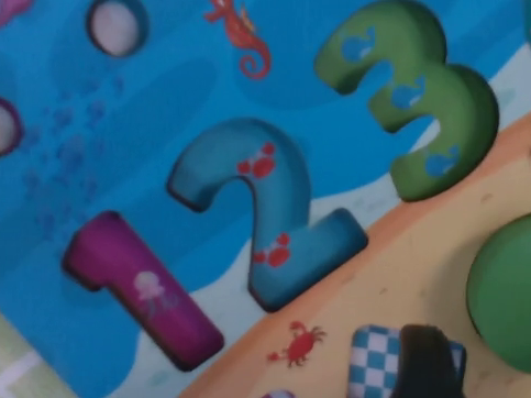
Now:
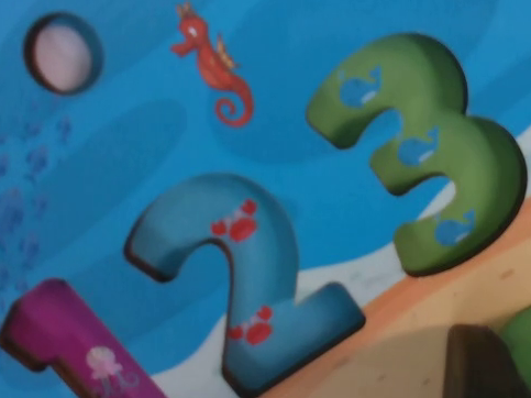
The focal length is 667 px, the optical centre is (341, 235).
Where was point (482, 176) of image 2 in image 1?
[461, 114]
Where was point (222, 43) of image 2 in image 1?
[245, 10]
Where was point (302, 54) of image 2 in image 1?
[310, 17]
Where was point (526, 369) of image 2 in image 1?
[504, 276]
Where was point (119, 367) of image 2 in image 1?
[162, 289]
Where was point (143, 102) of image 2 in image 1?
[181, 61]
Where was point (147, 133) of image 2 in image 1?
[185, 86]
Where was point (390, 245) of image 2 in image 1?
[387, 175]
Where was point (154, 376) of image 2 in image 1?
[192, 293]
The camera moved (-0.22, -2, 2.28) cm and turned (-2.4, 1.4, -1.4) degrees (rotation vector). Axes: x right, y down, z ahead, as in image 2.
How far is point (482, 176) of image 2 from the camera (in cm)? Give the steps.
Same point in image 1: (461, 114)
Lens distortion: small
With the camera's turn undone = (461, 114) rotated by (2.4, -1.4, 1.4) degrees = (448, 88)
Shift in y = 88 - 176 = -88 px
Pixels from centre = 88 - 235 = -147 px
Depth = (focal length * move down - pixels from centre * move ahead) / shift = (667 * (-2) - (-147) * 2.28) / (-88) = (-1334 - (-335.16)) / (-88) = -998.84 / (-88) = 11.4 cm
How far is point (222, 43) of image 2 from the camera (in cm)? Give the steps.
Same point in image 1: (245, 10)
Lens distortion: small
With the camera's turn undone = (245, 10) rotated by (2.4, -1.4, 1.4) degrees = (233, -25)
Shift in y = -25 - 43 = -68 px
Pixels from centre = -25 - 235 = -260 px
Depth = (focal length * move down - pixels from centre * move ahead) / shift = (667 * (-2) - (-260) * 2.28) / (-68) = (-1334 - (-592.8)) / (-68) = -741.2 / (-68) = 10.9 cm
